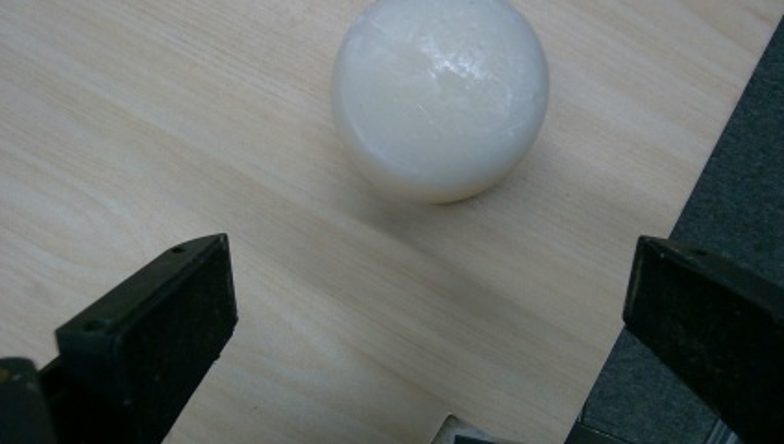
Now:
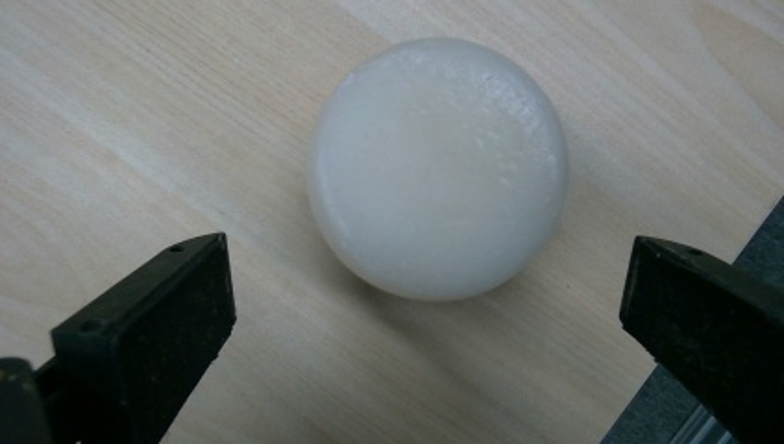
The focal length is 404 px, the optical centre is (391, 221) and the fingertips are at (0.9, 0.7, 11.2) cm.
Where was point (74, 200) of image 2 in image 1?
[130, 173]
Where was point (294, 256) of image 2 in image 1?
[324, 196]
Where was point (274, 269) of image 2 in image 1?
[307, 210]
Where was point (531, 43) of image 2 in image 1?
out of view
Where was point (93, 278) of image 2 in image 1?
[150, 239]
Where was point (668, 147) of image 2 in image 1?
[635, 65]
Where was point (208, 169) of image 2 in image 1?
[242, 132]
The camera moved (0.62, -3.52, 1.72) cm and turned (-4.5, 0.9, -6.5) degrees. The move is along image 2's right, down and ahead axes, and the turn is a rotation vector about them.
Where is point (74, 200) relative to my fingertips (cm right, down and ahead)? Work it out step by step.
Same point in image 1: (130, 173)
Lens distortion: small
Without the rotation = (130, 173) rotated by (4.5, -0.9, 6.5) degrees = (126, 109)
Shift in y = 109 - 200 = -91 px
Pixels from centre = 109 - 221 = -112 px
Depth = (focal length · move down - pixels from centre · move ahead) / shift = (404 · (-3.52) - (-112) · 1.72) / (-91) = (-1422.08 - (-192.64)) / (-91) = -1229.44 / (-91) = 13.5 cm
Right of the camera = (x - centre x) · depth / focal length = (74 - 391) · 13.5 / 404 = -10.6 cm
Down from the camera = (y - centre y) · depth / focal length = (200 - 221) · 13.5 / 404 = -0.7 cm
From the fingertips = (right, down, depth) - fingertips = (-10.6, -0.7, 13.5) - (0.9, 0.7, 11.2) = (-11.5, -1.4, 2.3) cm
Would closing now pinch that exact spot? no
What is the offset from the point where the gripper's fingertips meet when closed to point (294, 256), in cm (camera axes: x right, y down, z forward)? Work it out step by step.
Same point in image 1: (324, 196)
Lens distortion: small
Without the rotation = (324, 196) rotated by (4.5, -0.9, 6.5) degrees = (322, 156)
Shift in y = 156 - 256 = -100 px
Pixels from centre = 156 - 221 = -65 px
Depth = (focal length · move down - pixels from centre · move ahead) / shift = (404 · (-3.52) - (-65) · 1.72) / (-100) = (-1422.08 - (-111.8)) / (-100) = -1310.28 / (-100) = 13.1 cm
Right of the camera = (x - centre x) · depth / focal length = (294 - 391) · 13.1 / 404 = -3.1 cm
Down from the camera = (y - centre y) · depth / focal length = (256 - 221) · 13.1 / 404 = 1.1 cm
From the fingertips = (right, down, depth) - fingertips = (-3.1, 1.1, 13.1) - (0.9, 0.7, 11.2) = (-4.0, 0.4, 1.9) cm
Would closing now pinch that exact spot? no
